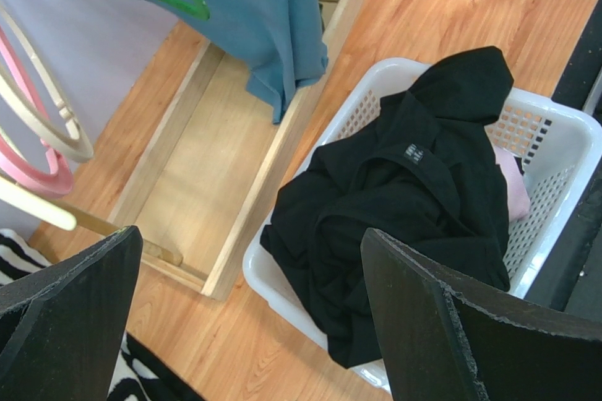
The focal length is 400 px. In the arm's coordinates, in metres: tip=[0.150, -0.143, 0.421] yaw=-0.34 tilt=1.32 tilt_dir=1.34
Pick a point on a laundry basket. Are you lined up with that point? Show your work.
Laundry basket: at (577, 125)
Spot straight below the gripper: (378, 333)
Gap right in the picture ≈ 0.232 m
Gap up in the picture ≈ 0.189 m
Picture right, in the arm's axes = (cos(yaw), sin(yaw)) = (cos(-0.34), sin(-0.34)) = (0.943, -0.333)
Picture up, in the arm's axes = (-sin(yaw), cos(yaw)) = (0.333, 0.943)
Move = gap right × picture right + gap up × picture up = 0.232 × (0.943, -0.333) + 0.189 × (0.333, 0.943) = (0.282, 0.101) m
Target = tip + move = (0.150, -0.143) + (0.282, 0.101) = (0.432, -0.042) m
Length of the move = √(0.282² + 0.101²) = 0.300 m
Lined up (within 0.02 m)? 0.300 ≥ 0.02, so no
